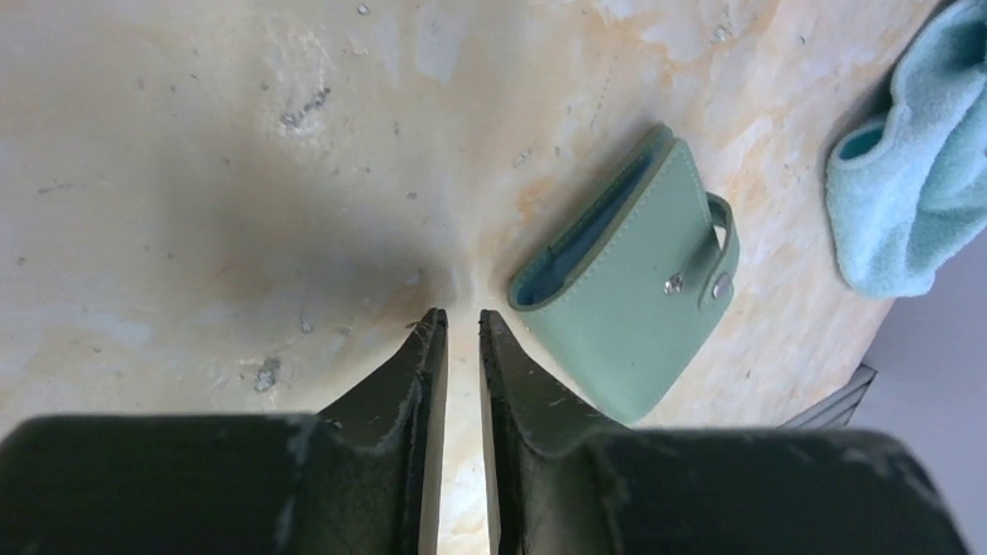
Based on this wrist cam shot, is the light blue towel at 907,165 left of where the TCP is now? no
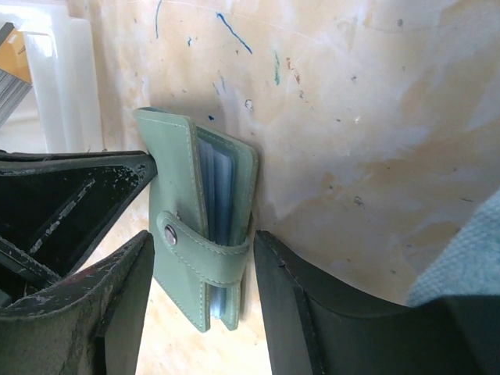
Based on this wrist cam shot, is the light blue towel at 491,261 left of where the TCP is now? no
